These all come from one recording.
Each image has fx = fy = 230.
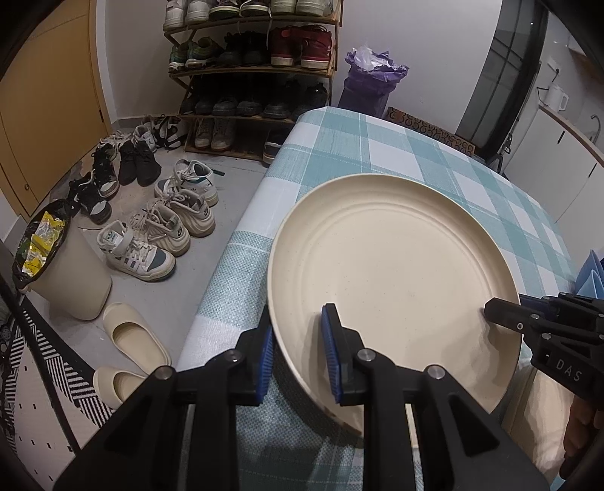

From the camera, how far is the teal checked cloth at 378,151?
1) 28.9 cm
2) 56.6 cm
1
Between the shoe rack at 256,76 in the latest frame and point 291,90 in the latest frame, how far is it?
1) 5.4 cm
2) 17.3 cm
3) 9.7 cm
2
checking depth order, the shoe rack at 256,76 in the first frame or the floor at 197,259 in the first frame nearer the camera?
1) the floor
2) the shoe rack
1
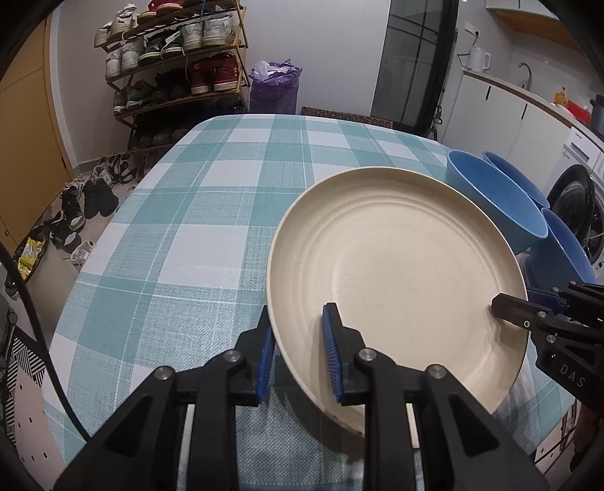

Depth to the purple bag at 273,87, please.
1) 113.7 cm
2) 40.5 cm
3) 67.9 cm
3
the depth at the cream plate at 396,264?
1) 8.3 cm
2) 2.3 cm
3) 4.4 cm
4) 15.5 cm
4
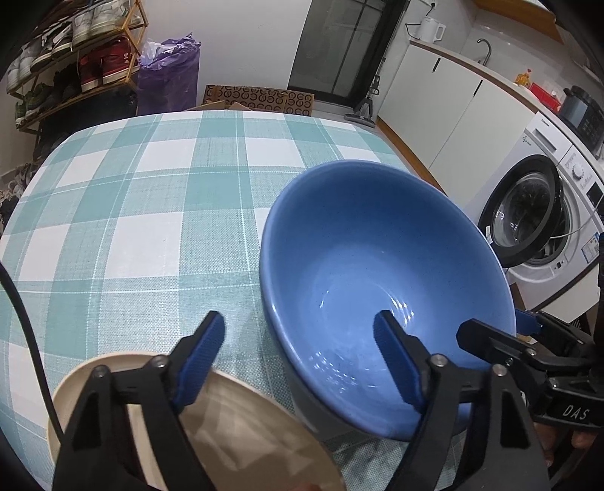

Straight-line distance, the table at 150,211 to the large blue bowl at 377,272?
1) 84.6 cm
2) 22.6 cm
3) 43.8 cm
2
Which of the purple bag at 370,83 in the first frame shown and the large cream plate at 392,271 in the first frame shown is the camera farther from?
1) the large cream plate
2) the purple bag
2
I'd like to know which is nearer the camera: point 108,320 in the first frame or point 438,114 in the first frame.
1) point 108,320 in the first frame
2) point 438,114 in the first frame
1
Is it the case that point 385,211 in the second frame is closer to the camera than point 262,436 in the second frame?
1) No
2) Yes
1
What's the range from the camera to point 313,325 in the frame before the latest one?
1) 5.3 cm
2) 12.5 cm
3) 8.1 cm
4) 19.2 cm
2
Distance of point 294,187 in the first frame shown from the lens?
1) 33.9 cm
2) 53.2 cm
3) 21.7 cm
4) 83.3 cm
3
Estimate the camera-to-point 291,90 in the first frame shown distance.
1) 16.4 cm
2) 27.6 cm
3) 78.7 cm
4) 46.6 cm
3
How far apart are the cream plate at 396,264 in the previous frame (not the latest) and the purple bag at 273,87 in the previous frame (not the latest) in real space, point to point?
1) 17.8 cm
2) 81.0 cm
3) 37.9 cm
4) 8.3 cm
2
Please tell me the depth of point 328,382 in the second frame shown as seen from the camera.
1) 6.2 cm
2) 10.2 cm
2
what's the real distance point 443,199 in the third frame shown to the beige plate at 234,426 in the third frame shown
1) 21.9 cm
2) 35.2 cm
1
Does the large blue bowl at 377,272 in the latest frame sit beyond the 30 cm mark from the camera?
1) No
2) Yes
1
